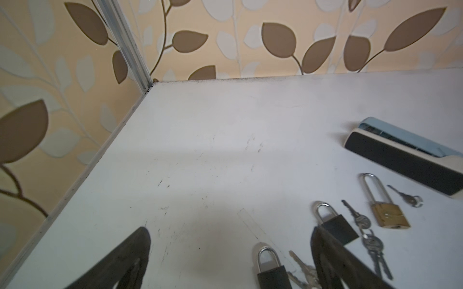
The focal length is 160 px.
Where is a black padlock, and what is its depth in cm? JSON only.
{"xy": [274, 279], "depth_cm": 17.3}
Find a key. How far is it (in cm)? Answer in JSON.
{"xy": [362, 221], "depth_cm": 20.9}
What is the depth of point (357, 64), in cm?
47.5
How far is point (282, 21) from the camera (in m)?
0.42
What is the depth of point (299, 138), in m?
0.32
